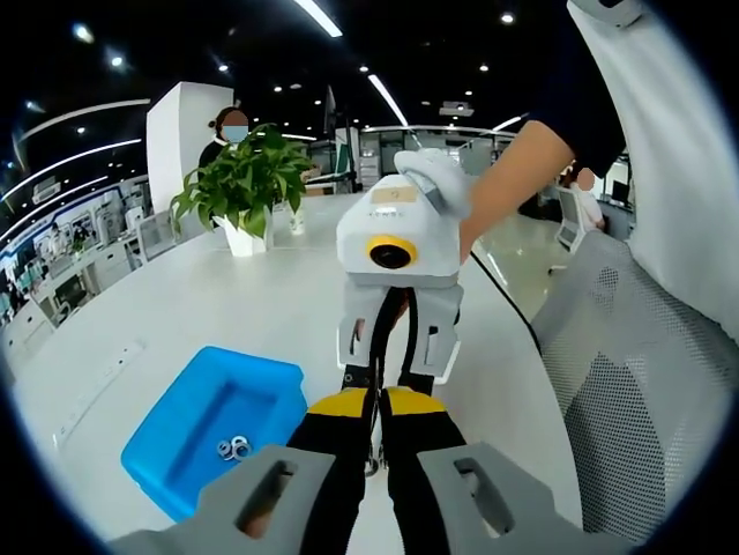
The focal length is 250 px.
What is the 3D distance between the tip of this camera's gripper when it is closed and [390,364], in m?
0.142

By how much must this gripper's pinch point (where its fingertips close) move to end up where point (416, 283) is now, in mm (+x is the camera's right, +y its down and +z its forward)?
(24, -55, 44)

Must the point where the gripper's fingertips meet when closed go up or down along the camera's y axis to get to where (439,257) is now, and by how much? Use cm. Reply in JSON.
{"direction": "up", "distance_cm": 7.1}

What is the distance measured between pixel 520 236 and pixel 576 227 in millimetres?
1902

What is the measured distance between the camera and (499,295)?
363 millimetres

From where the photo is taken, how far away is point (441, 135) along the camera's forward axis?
4864mm

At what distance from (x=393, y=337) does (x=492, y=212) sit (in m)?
0.185

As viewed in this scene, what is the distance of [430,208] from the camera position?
0.122m

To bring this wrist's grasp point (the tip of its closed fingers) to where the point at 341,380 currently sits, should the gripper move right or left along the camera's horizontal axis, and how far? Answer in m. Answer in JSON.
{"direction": "left", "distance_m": 0.037}

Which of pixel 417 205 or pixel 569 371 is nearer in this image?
pixel 417 205

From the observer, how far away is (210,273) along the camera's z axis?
1.686 feet

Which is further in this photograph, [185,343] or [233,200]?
[233,200]

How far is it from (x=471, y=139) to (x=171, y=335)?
6.297 metres

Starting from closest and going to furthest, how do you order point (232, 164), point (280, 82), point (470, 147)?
point (232, 164) → point (280, 82) → point (470, 147)

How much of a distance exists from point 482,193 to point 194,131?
345.8cm

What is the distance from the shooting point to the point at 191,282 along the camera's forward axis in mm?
471

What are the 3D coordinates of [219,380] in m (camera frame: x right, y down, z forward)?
(-0.165, 0.109, 0.208)

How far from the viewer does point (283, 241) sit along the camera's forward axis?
698 millimetres

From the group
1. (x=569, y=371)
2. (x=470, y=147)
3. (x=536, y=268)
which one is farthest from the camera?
(x=470, y=147)

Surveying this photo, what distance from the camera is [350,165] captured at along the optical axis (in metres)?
1.805

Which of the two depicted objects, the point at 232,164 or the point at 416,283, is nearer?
the point at 416,283

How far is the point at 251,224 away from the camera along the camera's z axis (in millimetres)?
503

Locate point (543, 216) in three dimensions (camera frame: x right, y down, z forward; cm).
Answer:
(357.2, -131.3, 412.4)

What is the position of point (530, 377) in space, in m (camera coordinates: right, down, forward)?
(0.170, 0.106, 0.209)

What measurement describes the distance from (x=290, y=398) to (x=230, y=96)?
4.069m

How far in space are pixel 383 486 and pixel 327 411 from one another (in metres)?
0.115

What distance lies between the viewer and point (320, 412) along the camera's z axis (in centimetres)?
8.3
